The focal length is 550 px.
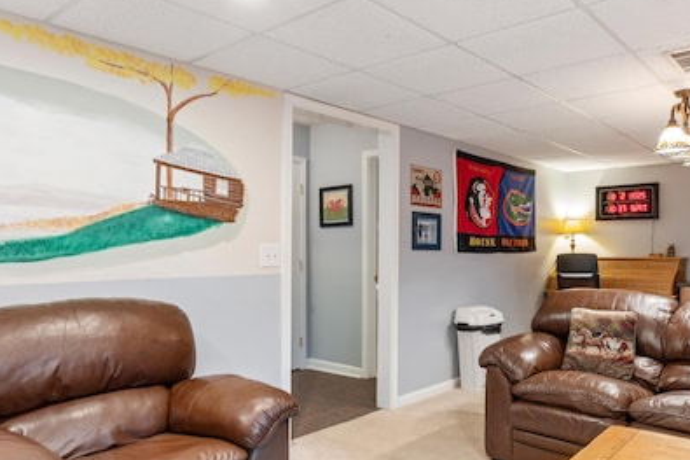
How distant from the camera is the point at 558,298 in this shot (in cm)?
369

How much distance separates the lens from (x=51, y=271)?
2819 millimetres

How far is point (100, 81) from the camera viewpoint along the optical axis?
2997 mm

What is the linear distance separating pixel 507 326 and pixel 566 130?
2.17 m

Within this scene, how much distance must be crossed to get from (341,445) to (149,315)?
1.58m

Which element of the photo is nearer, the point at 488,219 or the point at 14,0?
the point at 14,0

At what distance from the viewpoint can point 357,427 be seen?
388cm

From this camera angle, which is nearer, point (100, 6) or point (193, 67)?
point (100, 6)

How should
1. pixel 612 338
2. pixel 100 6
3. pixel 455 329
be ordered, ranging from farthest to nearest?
pixel 455 329 > pixel 612 338 > pixel 100 6

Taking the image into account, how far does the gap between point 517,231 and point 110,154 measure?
405cm

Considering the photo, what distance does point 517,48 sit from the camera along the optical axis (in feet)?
9.03

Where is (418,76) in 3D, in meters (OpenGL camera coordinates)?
(0.45, 0.91, -3.28)

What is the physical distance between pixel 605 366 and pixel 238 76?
2.81m

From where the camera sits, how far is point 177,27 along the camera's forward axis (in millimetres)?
2780

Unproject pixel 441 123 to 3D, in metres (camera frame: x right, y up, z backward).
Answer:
(0.79, 0.85, -4.40)

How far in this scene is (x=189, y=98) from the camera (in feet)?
10.9

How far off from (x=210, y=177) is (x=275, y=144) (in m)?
0.53

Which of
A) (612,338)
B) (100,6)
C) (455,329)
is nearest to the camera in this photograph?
(100,6)

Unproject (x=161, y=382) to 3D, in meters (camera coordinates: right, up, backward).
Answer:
(-0.84, -0.72, -2.68)

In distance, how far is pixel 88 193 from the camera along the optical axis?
294cm

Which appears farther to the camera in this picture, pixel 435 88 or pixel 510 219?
pixel 510 219

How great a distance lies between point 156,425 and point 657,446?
2.12m

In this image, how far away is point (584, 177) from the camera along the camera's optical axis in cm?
653
